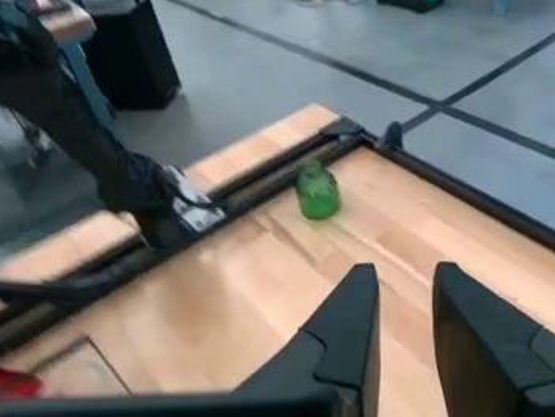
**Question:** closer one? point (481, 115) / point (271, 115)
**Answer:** Point (481, 115) is in front.

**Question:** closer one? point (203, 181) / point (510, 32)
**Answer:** Point (203, 181) is in front.

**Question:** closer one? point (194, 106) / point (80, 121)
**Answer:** Point (80, 121) is in front.

